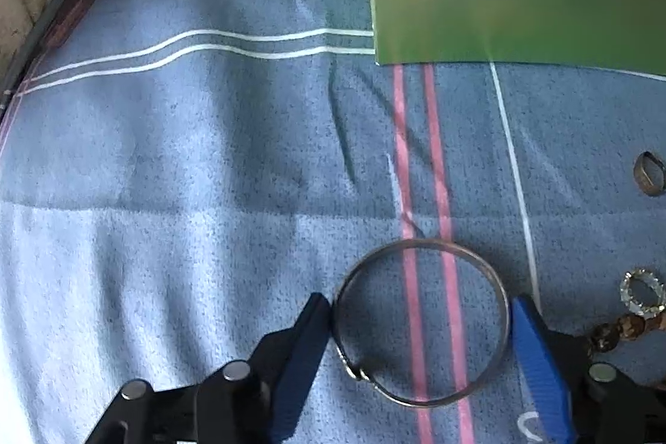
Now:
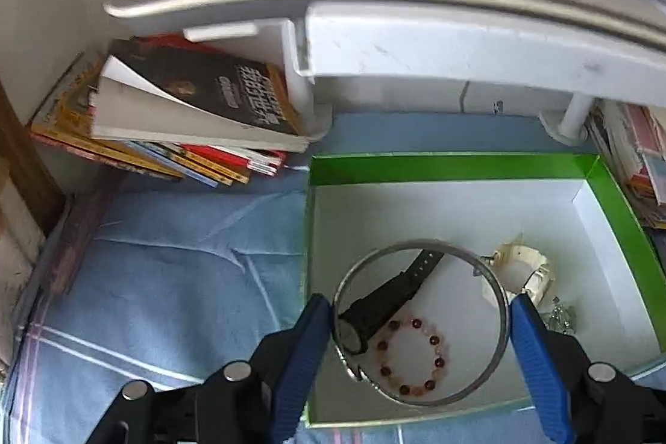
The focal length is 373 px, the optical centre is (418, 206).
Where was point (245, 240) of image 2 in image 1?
out of view
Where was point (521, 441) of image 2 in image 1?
[654, 111]
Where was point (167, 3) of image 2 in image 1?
out of view
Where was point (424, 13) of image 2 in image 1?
out of view
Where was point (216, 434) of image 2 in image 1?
on the gripper
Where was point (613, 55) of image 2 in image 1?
out of view
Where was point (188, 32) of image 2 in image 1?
out of view
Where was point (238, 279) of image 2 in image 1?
out of view
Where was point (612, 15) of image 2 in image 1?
out of view
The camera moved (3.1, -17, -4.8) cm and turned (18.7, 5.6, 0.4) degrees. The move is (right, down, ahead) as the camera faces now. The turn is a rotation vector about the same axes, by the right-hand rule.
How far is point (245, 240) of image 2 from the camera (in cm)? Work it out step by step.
Match in image 1: out of view, so can't triangulate
Estimated depth ≈ 31.3 cm
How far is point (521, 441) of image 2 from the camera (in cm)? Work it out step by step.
Match in image 1: (654, 111)
Lens distortion: too large to triangulate
Estimated depth ≈ 23.1 cm
